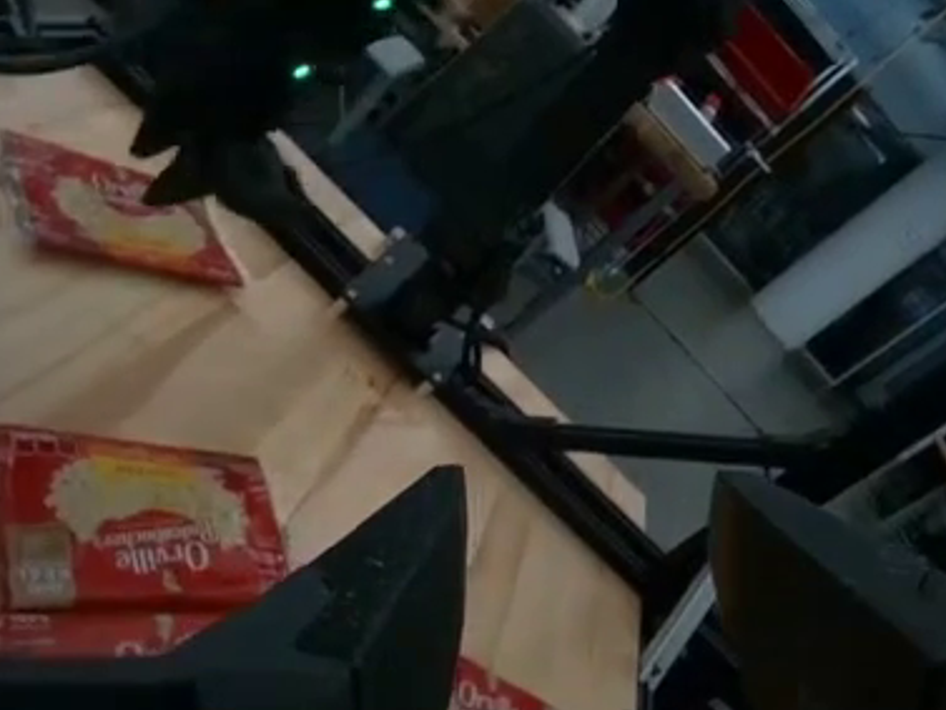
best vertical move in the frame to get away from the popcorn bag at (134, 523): up
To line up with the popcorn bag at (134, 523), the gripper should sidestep left.
